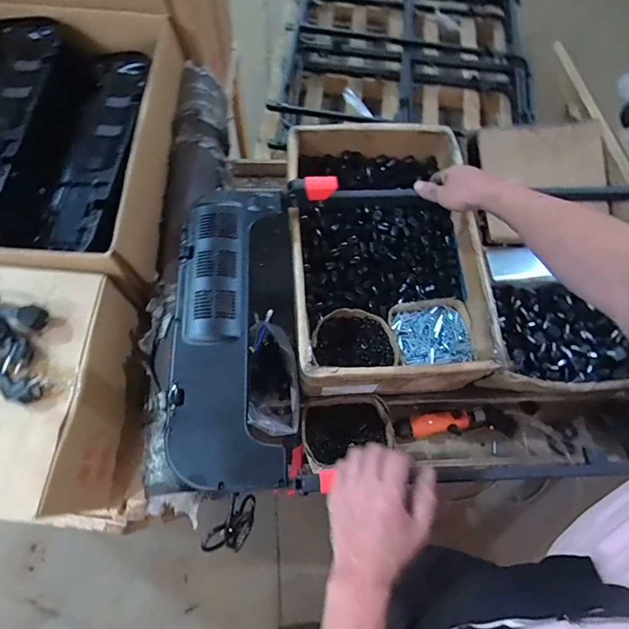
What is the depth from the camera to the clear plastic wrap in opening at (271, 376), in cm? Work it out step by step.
Opposite edges: (274, 323), (273, 437)
Physical size across the line of sight ≈ 20.9 cm
Size in the image = √((274 - 273)² + (437 - 323)²) = 114 px
Focal length ≈ 420 px
Depth = focal length · physical size / size in the image = 420 · 20.9 / 114 = 77.0 cm
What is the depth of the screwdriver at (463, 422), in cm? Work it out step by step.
Opposite edges: (393, 424), (515, 420)
Physical size across the line of sight ≈ 24.5 cm
Size in the image = √((515 - 393)² + (424 - 420)²) = 122 px
Depth = focal length · physical size / size in the image = 420 · 24.5 / 122 = 84.3 cm
